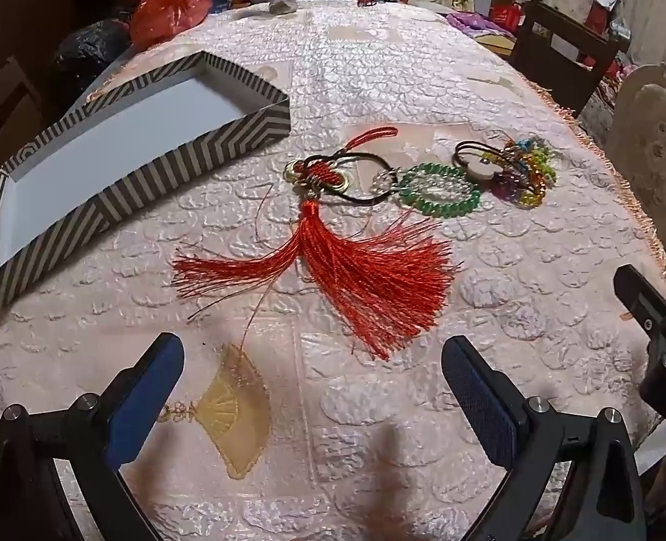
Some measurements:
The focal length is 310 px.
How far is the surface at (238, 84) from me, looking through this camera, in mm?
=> The depth is 287 millimetres.
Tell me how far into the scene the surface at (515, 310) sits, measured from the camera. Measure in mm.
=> About 179 millimetres from the camera.
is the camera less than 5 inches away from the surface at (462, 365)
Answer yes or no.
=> yes
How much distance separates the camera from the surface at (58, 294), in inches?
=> It's roughly 6.7 inches from the lens.
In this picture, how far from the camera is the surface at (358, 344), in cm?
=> Maybe 16.8 centimetres.
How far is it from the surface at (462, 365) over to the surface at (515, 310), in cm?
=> Close to 11.3 centimetres.
